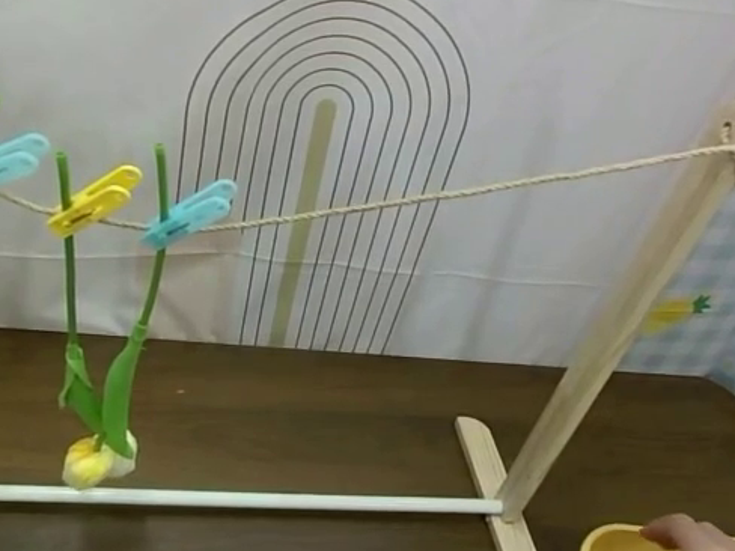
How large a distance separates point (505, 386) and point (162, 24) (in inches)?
21.58

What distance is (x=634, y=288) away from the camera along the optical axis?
452 millimetres

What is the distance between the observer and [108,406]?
1.489ft

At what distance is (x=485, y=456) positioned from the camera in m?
0.708

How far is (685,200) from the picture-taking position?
405 millimetres

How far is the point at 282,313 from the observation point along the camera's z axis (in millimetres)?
750

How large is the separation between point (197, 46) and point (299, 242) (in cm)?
24.2

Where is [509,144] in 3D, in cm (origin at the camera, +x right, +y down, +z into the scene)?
(12.4, -12.9, 64.0)

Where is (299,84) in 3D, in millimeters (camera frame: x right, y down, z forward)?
(-56, -173, 577)

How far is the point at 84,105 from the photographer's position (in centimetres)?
51.6

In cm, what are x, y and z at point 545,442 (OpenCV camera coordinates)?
(13.6, 14.2, 57.2)

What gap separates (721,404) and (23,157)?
0.817m

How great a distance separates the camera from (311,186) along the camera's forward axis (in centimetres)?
64.8

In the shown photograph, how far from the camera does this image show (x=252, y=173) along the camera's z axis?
629 mm

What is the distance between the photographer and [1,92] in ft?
1.589
